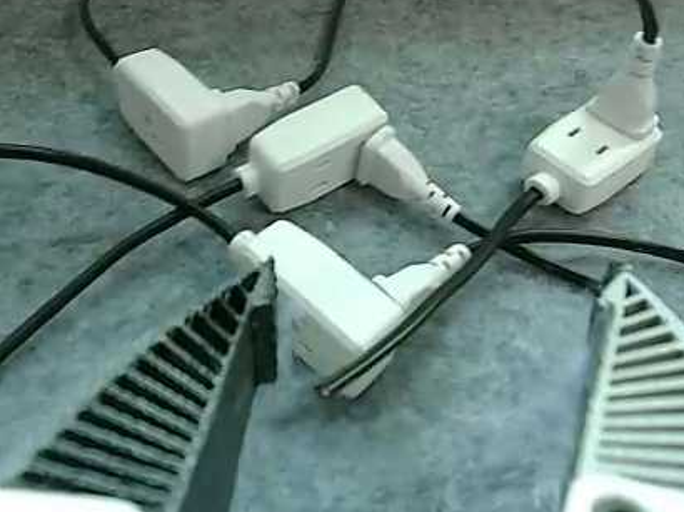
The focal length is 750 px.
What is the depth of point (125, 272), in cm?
24.4
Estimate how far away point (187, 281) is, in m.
0.243
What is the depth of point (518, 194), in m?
0.279
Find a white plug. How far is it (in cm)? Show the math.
Pixel: (191, 124)
Opposite edges: (182, 179), (205, 85)
Apparent span = √((205 − 182)² + (179 − 85)²) = 97 px
Real span ≈ 3.4 cm
Depth = focal length × real span ÷ apparent span = 750 × 3.4 ÷ 97 = 26.3 cm
